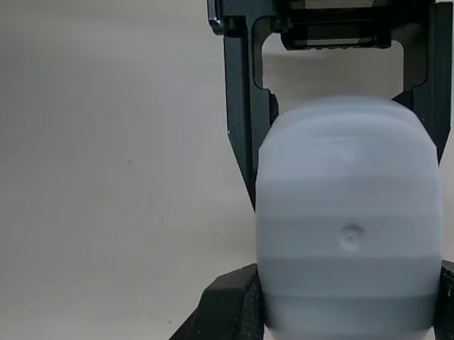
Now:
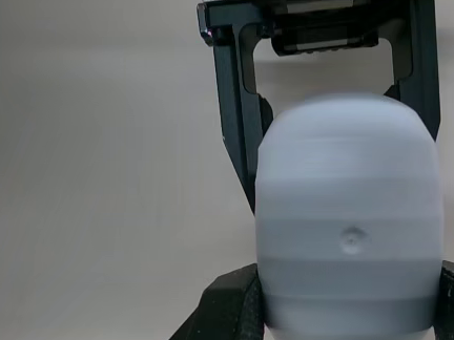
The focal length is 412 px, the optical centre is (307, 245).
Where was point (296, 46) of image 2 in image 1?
[306, 42]
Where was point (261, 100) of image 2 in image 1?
[270, 96]
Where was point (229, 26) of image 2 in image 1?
[242, 17]
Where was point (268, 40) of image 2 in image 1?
[278, 34]
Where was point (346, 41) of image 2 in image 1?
[357, 40]
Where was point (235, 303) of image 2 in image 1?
on the gripper
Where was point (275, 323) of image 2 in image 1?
on the gripper
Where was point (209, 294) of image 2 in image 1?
on the gripper
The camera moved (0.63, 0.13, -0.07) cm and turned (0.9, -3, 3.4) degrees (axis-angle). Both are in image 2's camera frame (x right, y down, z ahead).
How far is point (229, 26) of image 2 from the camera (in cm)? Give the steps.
In image 1: (242, 17)
Lens distortion: small
With the camera's turn undone = (242, 17) rotated by (-0.9, 3, -3.4) degrees = (251, 31)
Parallax in x = 251 - 229 = 22 px
Pixels from centre = 251 - 307 = -56 px
Depth = (focal length * move right - pixels from centre * move ahead) / parallax = (412 * 0.63 - (-56) * (-0.07)) / 22 = (259.56 - 3.92) / 22 = 255.64 / 22 = 11.6 cm
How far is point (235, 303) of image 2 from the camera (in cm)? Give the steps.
In image 1: it moves with the camera, so can't triangulate
Depth by eye ≈ 7.4 cm
